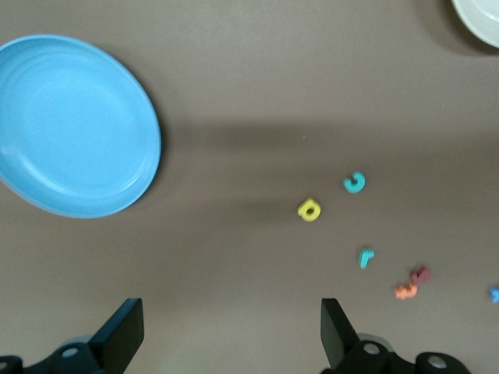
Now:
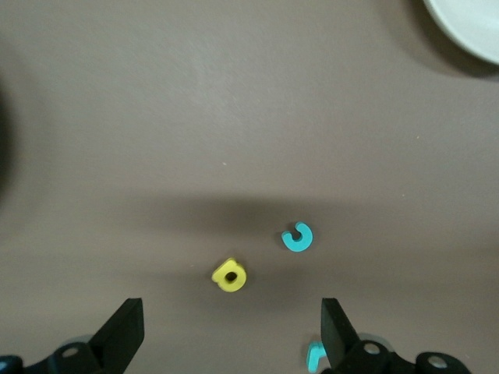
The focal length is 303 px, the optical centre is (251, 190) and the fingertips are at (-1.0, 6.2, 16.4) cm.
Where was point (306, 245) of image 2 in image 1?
[360, 188]
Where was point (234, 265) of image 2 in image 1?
[312, 203]
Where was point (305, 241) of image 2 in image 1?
[359, 186]
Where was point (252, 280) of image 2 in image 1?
[324, 213]
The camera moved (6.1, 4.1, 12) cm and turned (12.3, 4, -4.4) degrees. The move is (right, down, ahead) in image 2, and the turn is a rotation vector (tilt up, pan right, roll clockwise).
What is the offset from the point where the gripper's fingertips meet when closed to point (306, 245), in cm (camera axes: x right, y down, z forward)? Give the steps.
Match in image 1: (360, 188)
Lens distortion: small, but the shift is too small to rely on once the turn is undone
Estimated depth ≈ 25.5 cm
Right of the camera = (x − centre x) × depth / focal length = (306 − 251) × 25.5 / 303 = 4.6 cm
Down from the camera = (y − centre y) × depth / focal length = (245 − 190) × 25.5 / 303 = 4.6 cm
From the fingertips = (right, down, depth) − fingertips = (4.6, 4.6, 25.5) − (-1.0, 6.2, 16.4) = (5.6, -1.6, 9.1) cm
Between the fingers? no
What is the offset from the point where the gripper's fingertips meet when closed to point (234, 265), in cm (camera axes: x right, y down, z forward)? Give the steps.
Match in image 1: (312, 203)
Lens distortion: small
Corrected for the turn = (312, 203) rotated by (-12.3, -4, 4.4) degrees = (288, 273)
Shift in x = 288 − 234 = 54 px
Pixels from centre = 288 − 251 = 37 px
Depth = (focal length × move right − pixels from centre × move ahead) / shift = (303 × 6.1 − 37 × 12) / 54 = (1848.3 − 444) / 54 = 1404.3 / 54 = 26.0 cm
Right of the camera = (x − centre x) × depth / focal length = (234 − 251) × 26.0 / 303 = -1.5 cm
Down from the camera = (y − centre y) × depth / focal length = (265 − 190) × 26.0 / 303 = 6.4 cm
From the fingertips = (right, down, depth) − fingertips = (-1.5, 6.4, 26.0) − (-1.0, 6.2, 16.4) = (-0.5, 0.2, 9.6) cm
Between the fingers? no
